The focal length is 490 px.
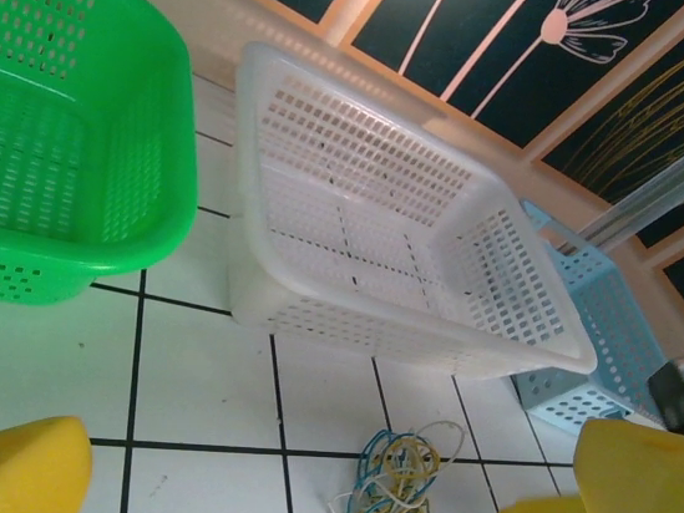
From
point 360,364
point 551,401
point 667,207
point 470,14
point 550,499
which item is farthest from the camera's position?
point 667,207

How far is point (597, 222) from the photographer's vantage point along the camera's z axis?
2.821 ft

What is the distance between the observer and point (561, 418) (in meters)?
0.515

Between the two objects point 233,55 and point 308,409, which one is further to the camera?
point 233,55

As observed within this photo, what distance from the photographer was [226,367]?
0.332 m

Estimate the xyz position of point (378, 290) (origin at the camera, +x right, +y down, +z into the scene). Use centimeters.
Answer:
(3.5, 3.4, 48.5)

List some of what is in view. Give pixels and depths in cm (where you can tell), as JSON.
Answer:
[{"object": "white basket", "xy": [364, 235], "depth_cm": 52.7}, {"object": "cables", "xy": [395, 497]}]

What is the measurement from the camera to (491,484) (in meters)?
0.419

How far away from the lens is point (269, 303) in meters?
0.313

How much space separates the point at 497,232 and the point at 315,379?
291mm

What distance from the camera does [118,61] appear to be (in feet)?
1.194

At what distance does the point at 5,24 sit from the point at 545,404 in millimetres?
567

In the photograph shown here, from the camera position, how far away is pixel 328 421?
356 millimetres

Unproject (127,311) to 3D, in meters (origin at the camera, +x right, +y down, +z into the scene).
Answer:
(-0.139, 0.036, 0.312)

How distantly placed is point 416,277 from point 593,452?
0.454 m

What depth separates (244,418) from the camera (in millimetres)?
317

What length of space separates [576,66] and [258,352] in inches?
20.70

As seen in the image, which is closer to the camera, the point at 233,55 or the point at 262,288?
the point at 262,288
